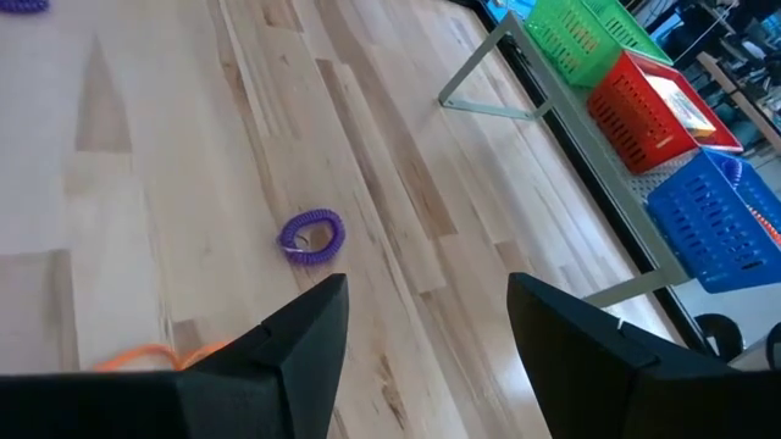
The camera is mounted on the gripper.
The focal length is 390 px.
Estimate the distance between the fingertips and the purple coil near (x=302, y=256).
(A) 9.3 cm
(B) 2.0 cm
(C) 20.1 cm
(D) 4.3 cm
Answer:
C
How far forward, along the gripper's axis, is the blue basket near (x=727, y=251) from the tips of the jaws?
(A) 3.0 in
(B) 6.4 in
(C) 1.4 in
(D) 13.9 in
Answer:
B
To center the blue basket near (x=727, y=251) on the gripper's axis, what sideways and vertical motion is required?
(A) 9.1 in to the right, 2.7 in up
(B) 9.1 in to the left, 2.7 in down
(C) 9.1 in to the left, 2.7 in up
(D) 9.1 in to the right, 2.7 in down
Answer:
D
